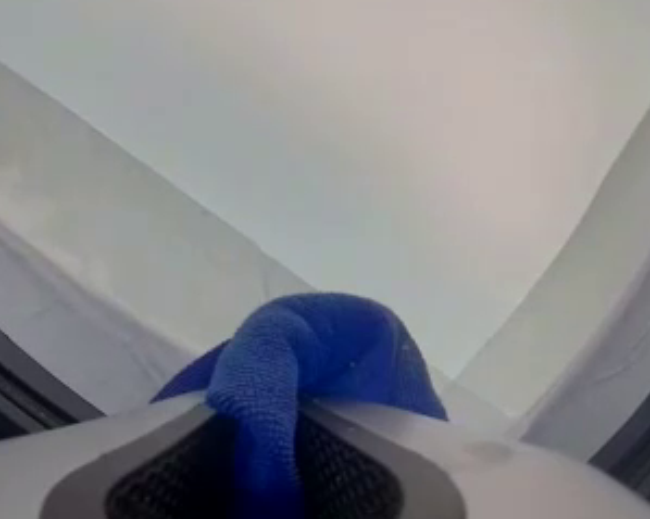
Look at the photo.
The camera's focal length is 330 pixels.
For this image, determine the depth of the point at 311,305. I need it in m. 0.109
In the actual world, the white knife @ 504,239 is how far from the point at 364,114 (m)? Not found.
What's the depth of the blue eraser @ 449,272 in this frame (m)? No blue eraser in this image.
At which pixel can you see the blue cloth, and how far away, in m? 320,352, 0.102 metres
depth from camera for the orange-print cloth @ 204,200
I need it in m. Not in the image.
